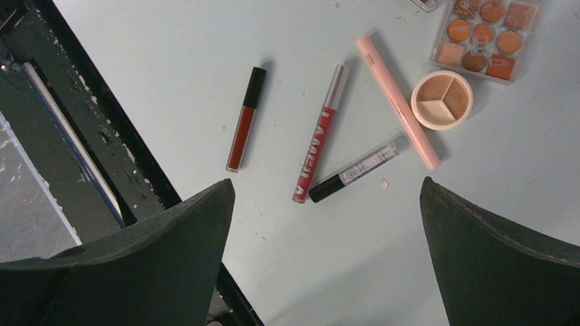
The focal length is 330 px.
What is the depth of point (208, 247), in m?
0.117
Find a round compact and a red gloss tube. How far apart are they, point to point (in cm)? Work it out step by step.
Round compact: at (442, 94), depth ≈ 27.5 cm
Red gloss tube: at (331, 101), depth ≈ 29.9 cm
Gap across the image ≈ 9.2 cm
Depth gap = 29.9 - 27.5 = 2.4 cm
Distance = √(gap across the image² + depth gap²) = √(9.2² + 2.4²) = 9.5 cm
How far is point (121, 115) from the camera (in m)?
0.366
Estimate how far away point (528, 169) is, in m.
0.277
